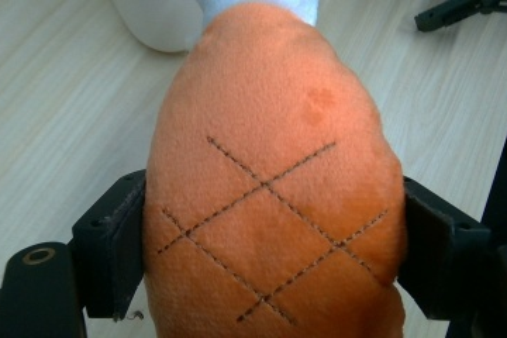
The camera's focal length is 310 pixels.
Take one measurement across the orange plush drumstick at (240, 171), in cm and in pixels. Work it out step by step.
Real size ~ 6.4 cm
Edges: (147, 171), (400, 171)
Size in the image = 400 - 147 = 253 px
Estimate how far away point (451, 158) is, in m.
0.246
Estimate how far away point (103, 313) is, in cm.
6.9
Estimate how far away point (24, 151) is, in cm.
20.9
